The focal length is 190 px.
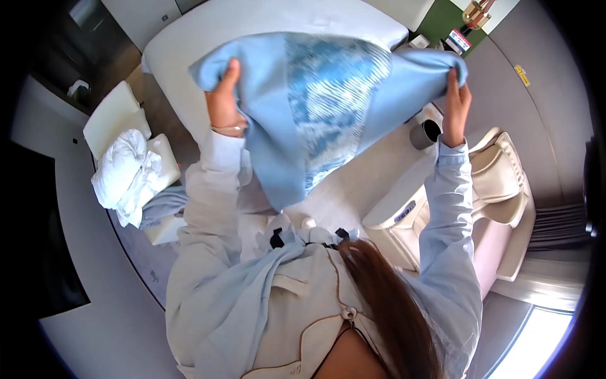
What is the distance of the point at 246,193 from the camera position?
0.981 m

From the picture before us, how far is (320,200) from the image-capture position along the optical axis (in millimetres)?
1443

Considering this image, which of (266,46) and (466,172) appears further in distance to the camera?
(466,172)

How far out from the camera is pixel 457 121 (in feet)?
0.783

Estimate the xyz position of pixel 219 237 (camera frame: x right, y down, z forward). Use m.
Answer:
(-0.144, 0.087, 0.299)

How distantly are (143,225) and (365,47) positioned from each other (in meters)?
1.502

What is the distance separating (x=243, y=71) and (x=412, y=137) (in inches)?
63.49

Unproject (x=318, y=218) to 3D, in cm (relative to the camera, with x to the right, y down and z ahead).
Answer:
(10.3, 24.0, 142.6)

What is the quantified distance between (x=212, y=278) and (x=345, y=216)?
127.7cm

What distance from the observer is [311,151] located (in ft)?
1.268

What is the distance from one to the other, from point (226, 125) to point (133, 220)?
4.142 ft

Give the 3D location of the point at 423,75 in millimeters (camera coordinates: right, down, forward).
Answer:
(191, -176, 228)

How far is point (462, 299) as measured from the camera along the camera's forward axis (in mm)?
162

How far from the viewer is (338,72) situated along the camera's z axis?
215mm

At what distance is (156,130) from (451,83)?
7.315 ft

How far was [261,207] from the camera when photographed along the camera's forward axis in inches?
39.61

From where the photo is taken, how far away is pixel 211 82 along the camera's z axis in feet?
0.689

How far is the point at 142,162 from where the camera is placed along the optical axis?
90.3cm

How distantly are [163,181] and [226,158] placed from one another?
1040mm
